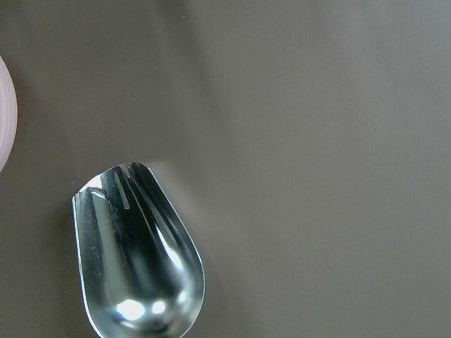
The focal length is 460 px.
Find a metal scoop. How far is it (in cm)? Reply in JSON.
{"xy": [141, 264], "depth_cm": 37.0}
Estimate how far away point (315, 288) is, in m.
0.392
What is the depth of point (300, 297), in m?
0.392
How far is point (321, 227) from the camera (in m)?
0.393
